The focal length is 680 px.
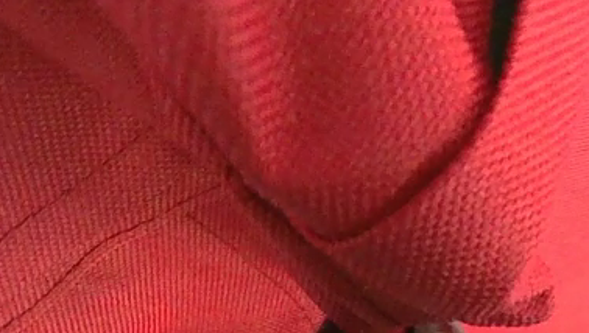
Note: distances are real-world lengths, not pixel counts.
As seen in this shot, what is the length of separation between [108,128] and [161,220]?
27mm

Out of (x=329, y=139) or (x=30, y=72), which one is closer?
(x=329, y=139)

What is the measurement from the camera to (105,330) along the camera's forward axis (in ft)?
0.571

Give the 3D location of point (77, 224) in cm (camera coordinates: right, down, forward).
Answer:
(-4.9, 1.4, 16.2)

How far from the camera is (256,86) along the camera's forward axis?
90mm

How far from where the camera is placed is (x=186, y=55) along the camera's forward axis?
89 mm

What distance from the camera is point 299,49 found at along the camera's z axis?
88 millimetres

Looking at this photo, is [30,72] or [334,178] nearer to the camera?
[334,178]

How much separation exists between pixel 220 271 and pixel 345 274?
8.0cm

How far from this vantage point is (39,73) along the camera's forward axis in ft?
0.473

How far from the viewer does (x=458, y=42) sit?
0.089m

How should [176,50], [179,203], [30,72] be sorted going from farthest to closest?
1. [179,203]
2. [30,72]
3. [176,50]

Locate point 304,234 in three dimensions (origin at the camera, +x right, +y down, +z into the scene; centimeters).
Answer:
(0.2, 1.0, 9.9)

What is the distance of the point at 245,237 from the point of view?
6.83 inches

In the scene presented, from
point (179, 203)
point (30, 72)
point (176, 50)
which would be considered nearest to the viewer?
point (176, 50)

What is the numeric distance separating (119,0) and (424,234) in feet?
0.161

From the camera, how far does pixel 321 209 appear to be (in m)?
0.095

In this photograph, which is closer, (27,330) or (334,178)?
(334,178)

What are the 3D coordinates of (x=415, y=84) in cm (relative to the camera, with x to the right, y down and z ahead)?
(1.6, -1.1, 8.7)

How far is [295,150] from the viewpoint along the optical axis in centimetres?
9.4
